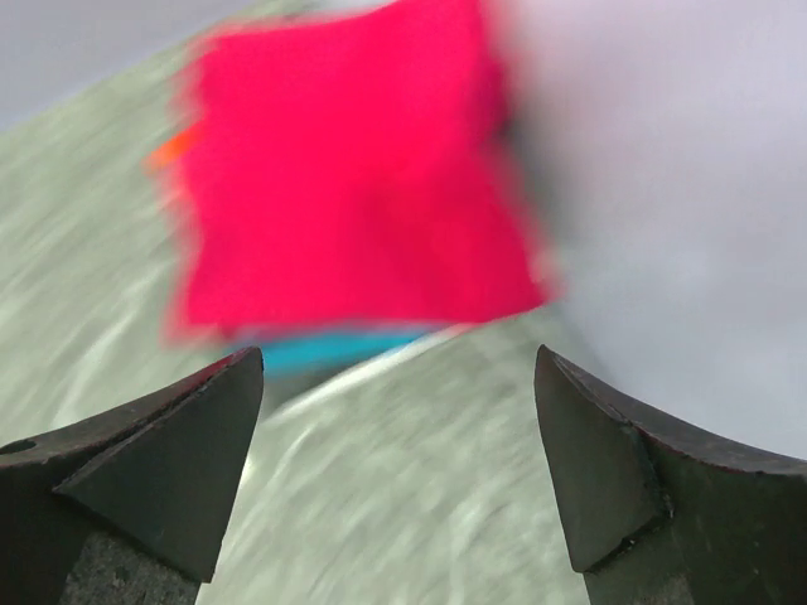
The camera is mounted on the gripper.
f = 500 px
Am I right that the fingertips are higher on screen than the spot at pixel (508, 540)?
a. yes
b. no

a

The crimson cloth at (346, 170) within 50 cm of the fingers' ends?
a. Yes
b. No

a

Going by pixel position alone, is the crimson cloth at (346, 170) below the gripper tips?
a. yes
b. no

b

